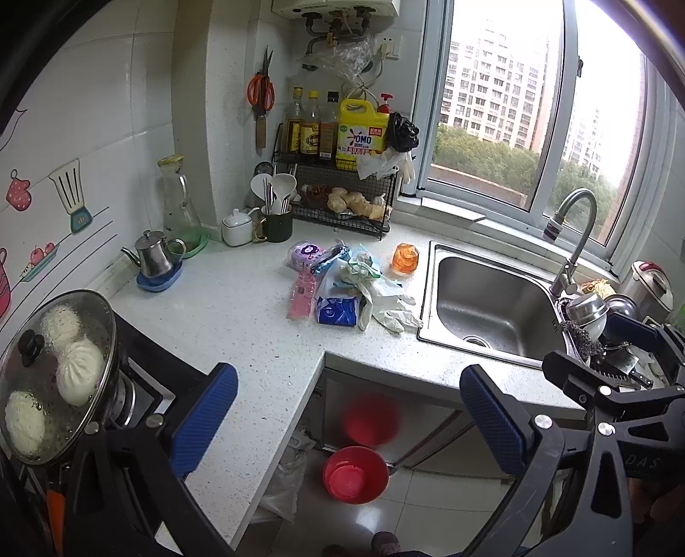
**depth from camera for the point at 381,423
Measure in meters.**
The camera is 0.62m from the point at 381,423.

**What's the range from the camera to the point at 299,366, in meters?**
It's 0.42m away.

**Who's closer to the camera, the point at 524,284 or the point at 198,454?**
It's the point at 198,454.

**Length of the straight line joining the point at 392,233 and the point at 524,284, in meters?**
~0.47m

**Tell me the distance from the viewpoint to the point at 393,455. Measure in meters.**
Maybe 0.79m.

